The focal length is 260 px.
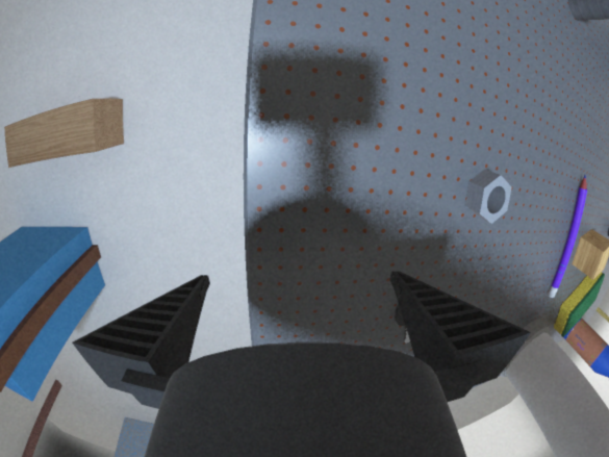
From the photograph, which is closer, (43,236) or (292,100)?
(292,100)

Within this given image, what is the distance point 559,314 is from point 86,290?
5.108 ft

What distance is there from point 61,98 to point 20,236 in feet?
2.399

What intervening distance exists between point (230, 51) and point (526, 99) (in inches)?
37.35

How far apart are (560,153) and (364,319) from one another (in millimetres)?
204

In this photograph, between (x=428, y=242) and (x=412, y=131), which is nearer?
(x=412, y=131)

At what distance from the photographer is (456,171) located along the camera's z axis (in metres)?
0.124

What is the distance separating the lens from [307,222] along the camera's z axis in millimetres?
125

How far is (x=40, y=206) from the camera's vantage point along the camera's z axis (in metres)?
0.841

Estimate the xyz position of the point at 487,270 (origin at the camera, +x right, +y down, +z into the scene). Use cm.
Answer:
(13.8, 3.1, 16.0)

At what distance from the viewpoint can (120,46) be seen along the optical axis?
659 mm

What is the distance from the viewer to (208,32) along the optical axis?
71.4 centimetres

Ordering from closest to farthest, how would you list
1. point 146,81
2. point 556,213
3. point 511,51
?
point 511,51
point 556,213
point 146,81

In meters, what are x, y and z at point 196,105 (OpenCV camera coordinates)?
(-0.398, -0.453, 0.826)

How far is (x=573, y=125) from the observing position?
11.9 centimetres

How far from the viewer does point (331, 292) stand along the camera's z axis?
0.475ft

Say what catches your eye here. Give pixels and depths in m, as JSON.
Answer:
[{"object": "sponge", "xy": [578, 303], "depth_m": 0.205}, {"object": "nut", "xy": [496, 198], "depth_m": 0.128}, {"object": "pen", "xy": [569, 237], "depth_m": 0.163}, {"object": "block", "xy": [589, 253], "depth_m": 0.162}]

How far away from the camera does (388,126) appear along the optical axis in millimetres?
110
